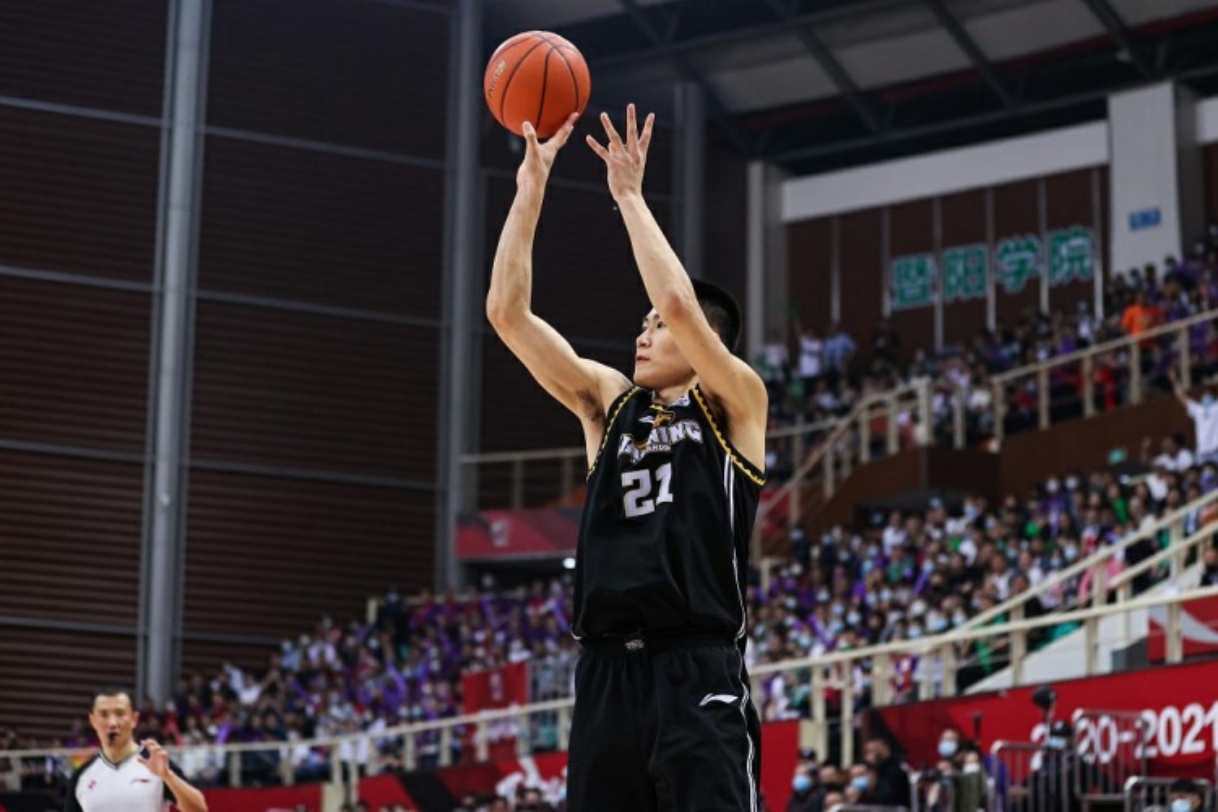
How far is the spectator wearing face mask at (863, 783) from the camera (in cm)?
1578.1
